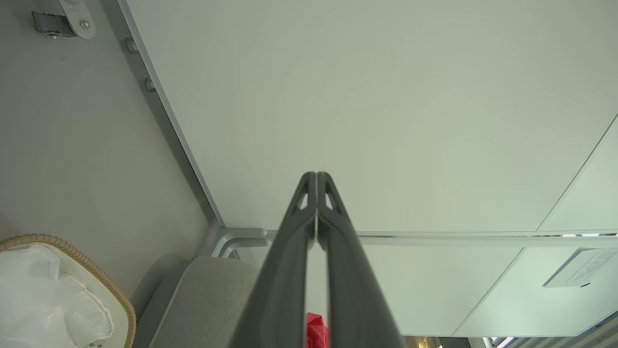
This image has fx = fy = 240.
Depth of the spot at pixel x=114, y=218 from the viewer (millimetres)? 515 millimetres
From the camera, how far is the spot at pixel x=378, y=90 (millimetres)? 531 millimetres
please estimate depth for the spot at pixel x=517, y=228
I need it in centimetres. 74.1 centimetres
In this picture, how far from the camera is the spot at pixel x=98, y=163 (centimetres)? 48.1 centimetres
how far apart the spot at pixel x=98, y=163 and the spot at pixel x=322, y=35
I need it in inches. 21.5 inches
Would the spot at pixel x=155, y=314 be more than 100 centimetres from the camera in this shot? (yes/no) no
